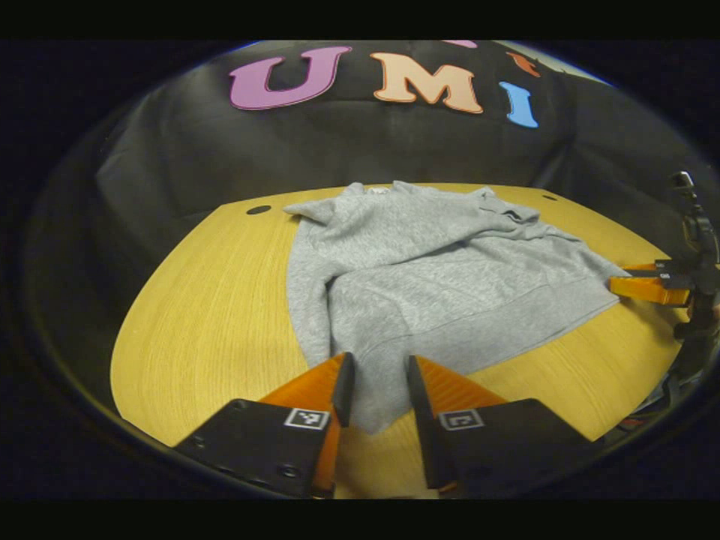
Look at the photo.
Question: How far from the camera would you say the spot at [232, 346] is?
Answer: 15.4 centimetres or so.

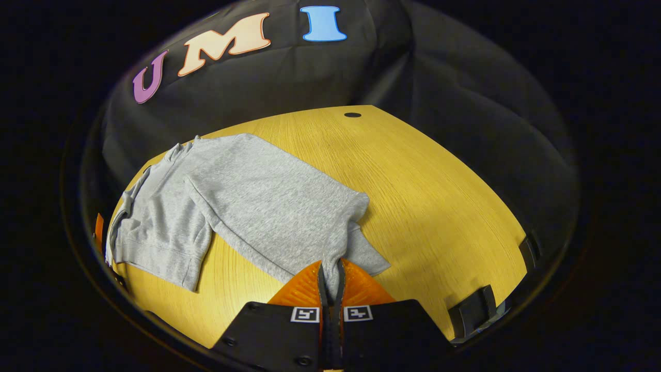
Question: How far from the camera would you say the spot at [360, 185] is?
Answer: 25.3 centimetres or so.

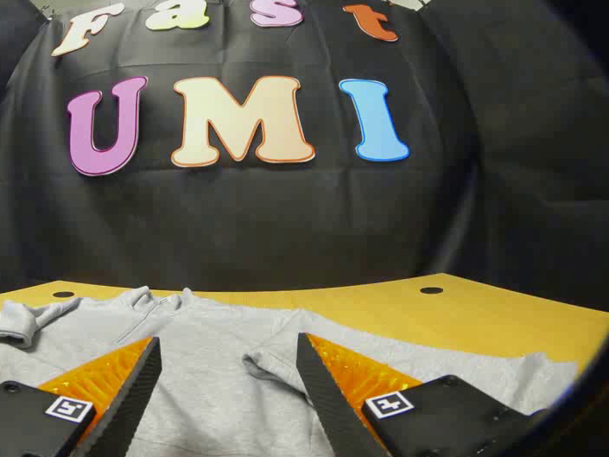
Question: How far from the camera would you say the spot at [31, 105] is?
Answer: 52.2 centimetres or so.

